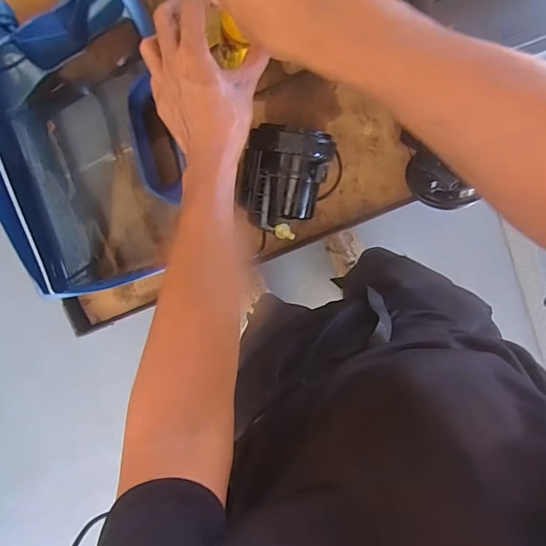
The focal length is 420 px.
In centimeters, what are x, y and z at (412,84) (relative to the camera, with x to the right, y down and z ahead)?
(8.4, -11.4, 26.6)

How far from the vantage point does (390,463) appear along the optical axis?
0.283 metres

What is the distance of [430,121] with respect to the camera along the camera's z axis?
0.264m

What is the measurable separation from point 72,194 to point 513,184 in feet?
1.745

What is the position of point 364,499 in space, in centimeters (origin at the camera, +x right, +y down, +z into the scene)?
(5.8, 14.4, 26.2)

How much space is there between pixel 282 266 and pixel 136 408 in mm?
1099

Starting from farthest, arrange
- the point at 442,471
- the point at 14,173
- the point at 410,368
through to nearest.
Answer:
the point at 14,173
the point at 410,368
the point at 442,471

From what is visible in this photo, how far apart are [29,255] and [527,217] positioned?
0.490 metres

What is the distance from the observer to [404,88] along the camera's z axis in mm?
268

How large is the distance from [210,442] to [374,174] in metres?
0.408

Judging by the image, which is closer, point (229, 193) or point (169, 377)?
point (169, 377)

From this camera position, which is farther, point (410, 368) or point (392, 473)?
point (410, 368)

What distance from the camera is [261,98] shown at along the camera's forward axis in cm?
55.7

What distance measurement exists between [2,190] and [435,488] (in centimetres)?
51.3

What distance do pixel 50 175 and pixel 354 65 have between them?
0.443 meters

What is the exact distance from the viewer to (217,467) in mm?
292

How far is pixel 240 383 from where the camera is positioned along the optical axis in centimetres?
48.5

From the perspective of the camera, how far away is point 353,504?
26.0 cm

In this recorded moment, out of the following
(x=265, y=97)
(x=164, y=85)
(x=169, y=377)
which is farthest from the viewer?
(x=265, y=97)

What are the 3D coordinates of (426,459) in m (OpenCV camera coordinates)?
(0.101, 0.123, 0.277)

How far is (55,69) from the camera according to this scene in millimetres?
517

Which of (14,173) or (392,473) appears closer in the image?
(392,473)

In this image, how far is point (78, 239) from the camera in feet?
1.855
